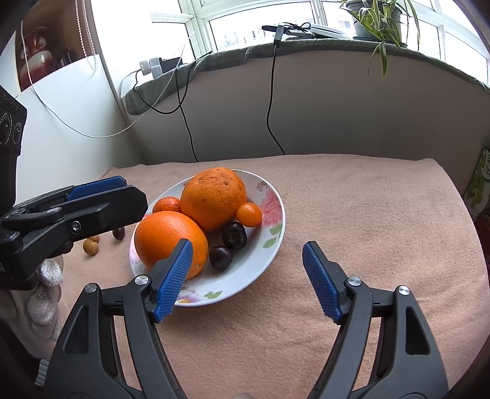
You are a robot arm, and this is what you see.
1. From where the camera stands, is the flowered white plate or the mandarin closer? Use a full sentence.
When the flowered white plate and the mandarin are compared by distance to the camera, the closer is the flowered white plate.
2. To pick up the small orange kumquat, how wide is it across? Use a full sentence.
From the image, the width of the small orange kumquat is estimated at 2.5 centimetres.
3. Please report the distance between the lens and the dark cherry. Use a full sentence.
The estimated depth of the dark cherry from the camera is 23.5 centimetres.
